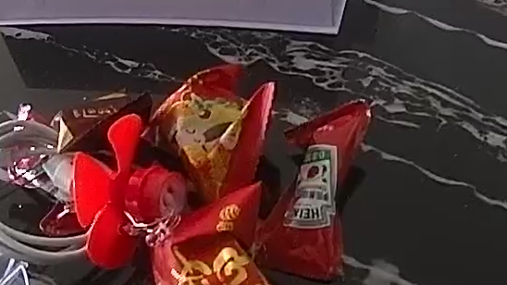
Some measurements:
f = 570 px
Query: Would the red plastic fan get closer to the centre if the camera's view shifted right?
A) no
B) yes
Result: A
Query: After turning this image 90 degrees to the right, is the red plastic fan in the bottom or top half?
A) top
B) bottom
Result: A
